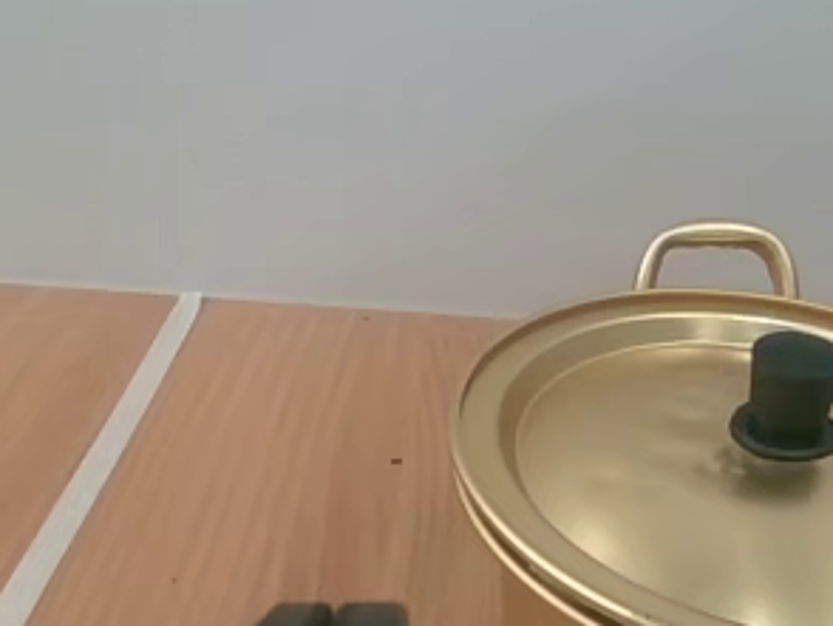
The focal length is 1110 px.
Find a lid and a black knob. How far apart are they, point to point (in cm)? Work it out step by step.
Lid: at (752, 480), depth ≈ 27.0 cm
Black knob: at (783, 423), depth ≈ 27.2 cm
Gap in the image plane ≈ 1.6 cm
Depth gap = 27.2 - 27.0 = 0.2 cm
Total distance = √(gap in the image plane² + depth gap²) = √(1.6² + 0.2²) = 1.6 cm
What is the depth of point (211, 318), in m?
0.484
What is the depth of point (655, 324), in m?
0.342
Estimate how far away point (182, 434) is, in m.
0.406
